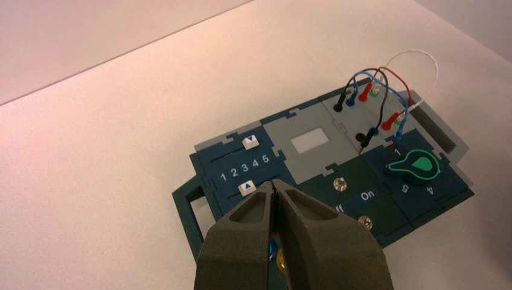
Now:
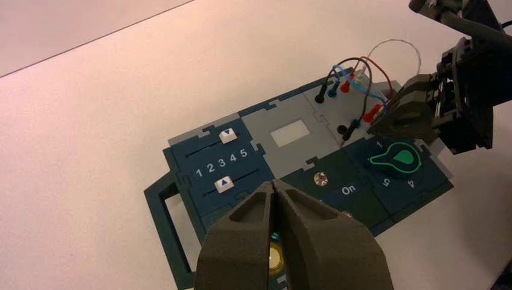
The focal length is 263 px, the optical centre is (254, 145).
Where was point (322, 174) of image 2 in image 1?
[342, 179]
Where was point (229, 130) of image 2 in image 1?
[252, 137]
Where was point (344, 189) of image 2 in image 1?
[363, 194]
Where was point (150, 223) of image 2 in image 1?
[175, 225]
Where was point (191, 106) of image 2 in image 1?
[214, 115]
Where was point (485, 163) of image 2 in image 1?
[508, 172]
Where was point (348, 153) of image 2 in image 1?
[367, 160]
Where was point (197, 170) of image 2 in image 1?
[222, 174]
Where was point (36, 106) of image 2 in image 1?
[72, 114]
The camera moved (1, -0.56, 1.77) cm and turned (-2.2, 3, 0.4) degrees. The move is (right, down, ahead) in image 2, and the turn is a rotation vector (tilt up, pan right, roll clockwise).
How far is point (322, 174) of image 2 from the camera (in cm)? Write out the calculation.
Match in image 1: (342, 179)
Lens distortion: small
Corrected for the turn = (342, 179) rotated by (2.2, -3, -0.4) degrees = (327, 168)
Disparity in y = 168 - 174 = -6 px, too small to triangulate
Depth ≈ 32.7 cm
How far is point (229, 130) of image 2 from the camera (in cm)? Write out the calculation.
Match in image 1: (252, 137)
Lens distortion: small
Corrected for the turn = (252, 137) rotated by (2.2, -3, -0.4) degrees = (238, 127)
Disparity in x = 238 - 229 = 9 px, too small to triangulate
Depth ≈ 33.5 cm
